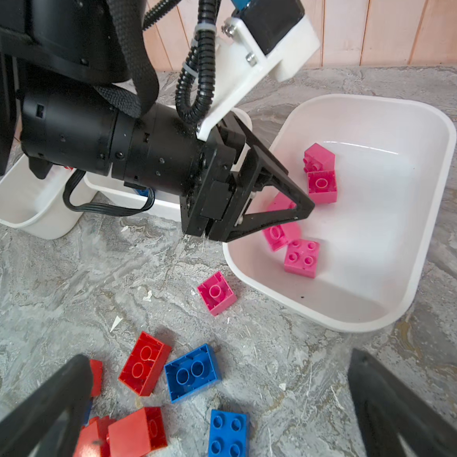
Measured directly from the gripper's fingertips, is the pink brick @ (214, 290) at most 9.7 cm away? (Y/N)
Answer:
N
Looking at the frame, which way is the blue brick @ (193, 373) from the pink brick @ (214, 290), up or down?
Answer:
Down
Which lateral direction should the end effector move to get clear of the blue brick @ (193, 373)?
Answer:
Right
